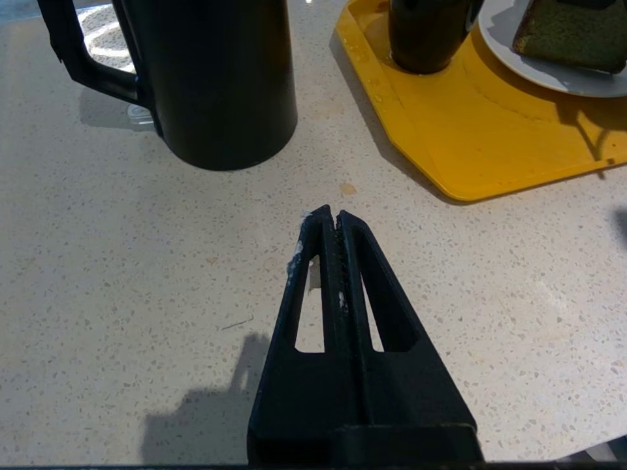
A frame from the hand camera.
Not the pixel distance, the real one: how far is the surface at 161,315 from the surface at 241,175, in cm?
14.3 centimeters

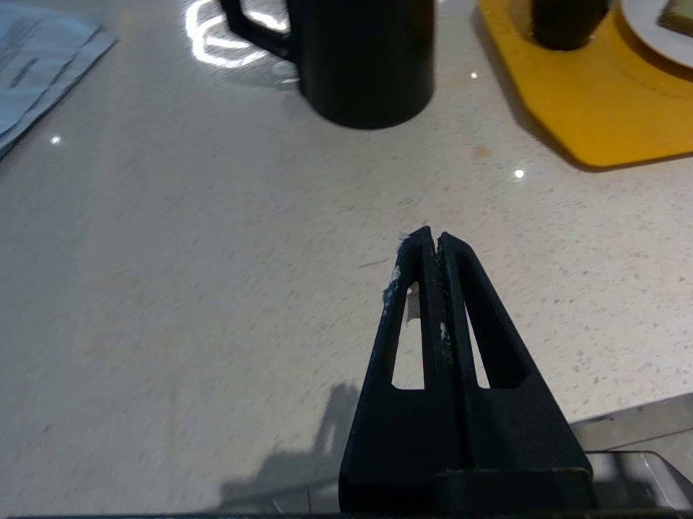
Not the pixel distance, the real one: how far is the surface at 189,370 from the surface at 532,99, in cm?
36.8 centimeters

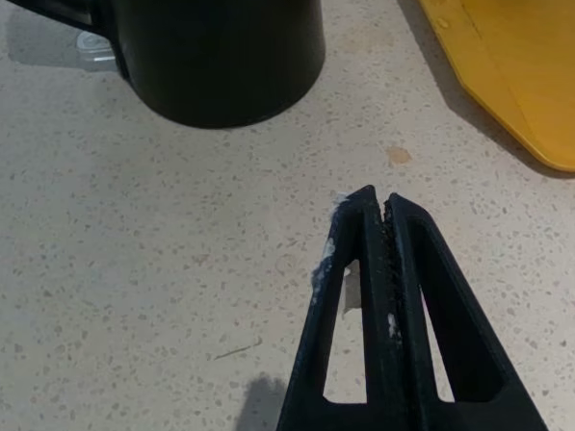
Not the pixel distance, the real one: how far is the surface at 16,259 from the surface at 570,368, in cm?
30.4 centimeters

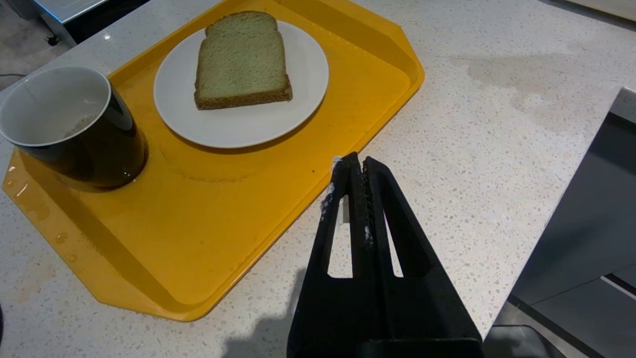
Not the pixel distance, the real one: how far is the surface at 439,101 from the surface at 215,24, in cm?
29.0 centimeters

